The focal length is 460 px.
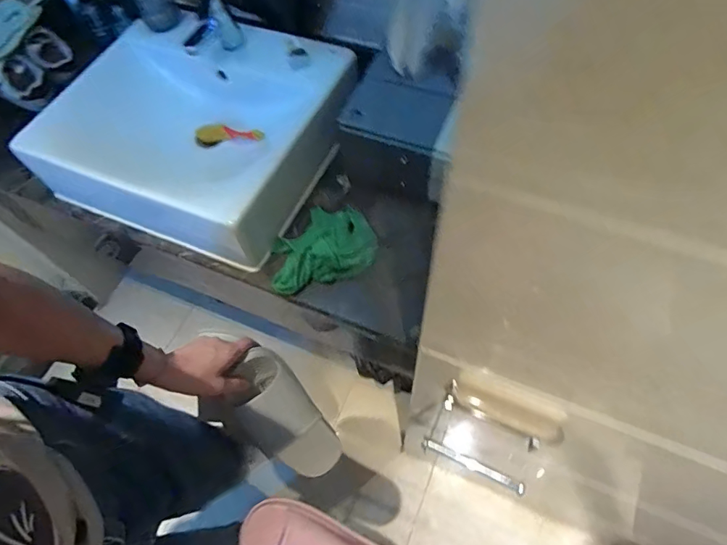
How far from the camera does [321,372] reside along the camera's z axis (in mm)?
1313

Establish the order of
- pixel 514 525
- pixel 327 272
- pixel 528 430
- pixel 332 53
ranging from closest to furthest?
pixel 528 430
pixel 327 272
pixel 332 53
pixel 514 525

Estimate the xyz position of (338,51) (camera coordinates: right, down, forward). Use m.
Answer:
(-0.046, -0.401, 0.836)

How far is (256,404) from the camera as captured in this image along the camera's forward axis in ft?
2.02

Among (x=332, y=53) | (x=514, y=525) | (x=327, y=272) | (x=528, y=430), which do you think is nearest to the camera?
(x=528, y=430)

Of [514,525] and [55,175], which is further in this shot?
[514,525]

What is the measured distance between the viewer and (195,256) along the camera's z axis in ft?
2.58

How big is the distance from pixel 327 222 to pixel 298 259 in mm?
86

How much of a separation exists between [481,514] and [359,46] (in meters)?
1.09

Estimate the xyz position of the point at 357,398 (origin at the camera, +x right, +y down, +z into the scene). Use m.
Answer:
(-0.017, 0.357, 1.287)

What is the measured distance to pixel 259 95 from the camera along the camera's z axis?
84.5 cm

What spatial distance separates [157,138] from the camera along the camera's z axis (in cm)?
84.4

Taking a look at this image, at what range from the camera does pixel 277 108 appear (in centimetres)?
84.4

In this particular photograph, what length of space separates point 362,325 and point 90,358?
37.9cm

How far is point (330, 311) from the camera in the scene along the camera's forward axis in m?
0.73

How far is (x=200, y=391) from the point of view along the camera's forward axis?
0.56 m

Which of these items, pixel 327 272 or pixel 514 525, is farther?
pixel 514 525

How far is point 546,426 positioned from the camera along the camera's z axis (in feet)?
1.72

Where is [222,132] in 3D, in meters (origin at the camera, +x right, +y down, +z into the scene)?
(-0.266, -0.263, 0.861)

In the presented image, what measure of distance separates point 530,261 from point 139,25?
0.85m

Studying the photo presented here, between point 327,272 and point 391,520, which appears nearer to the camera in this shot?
point 327,272

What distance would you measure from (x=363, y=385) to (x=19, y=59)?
1083 millimetres

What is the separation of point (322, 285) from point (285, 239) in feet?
0.36
